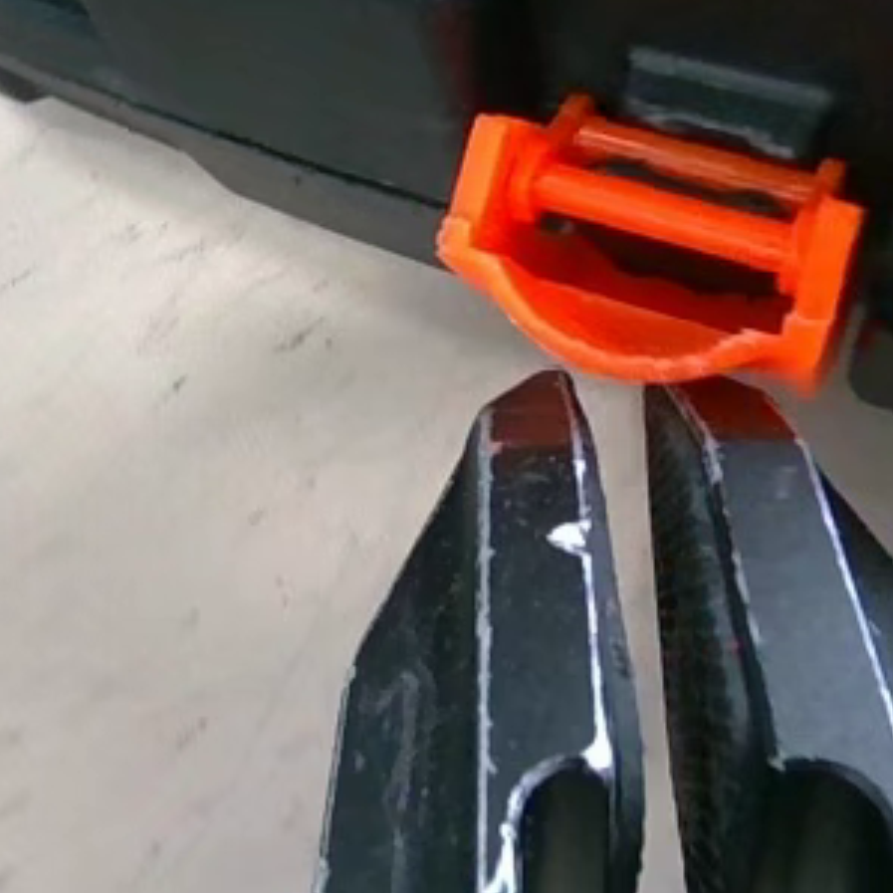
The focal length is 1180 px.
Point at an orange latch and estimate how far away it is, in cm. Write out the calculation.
Pixel: (658, 237)
Edges: (451, 201), (843, 299)
Span in pixels = √((843 - 451)² + (299 - 201)²) = 404 px
Actual span ≈ 2.8 cm
Distance from the camera = focal length × actual span / span in pixels = 1180 × 2.8 / 404 = 8.2 cm
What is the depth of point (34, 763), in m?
0.120
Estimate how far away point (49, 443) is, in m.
0.135
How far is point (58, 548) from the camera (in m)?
0.130
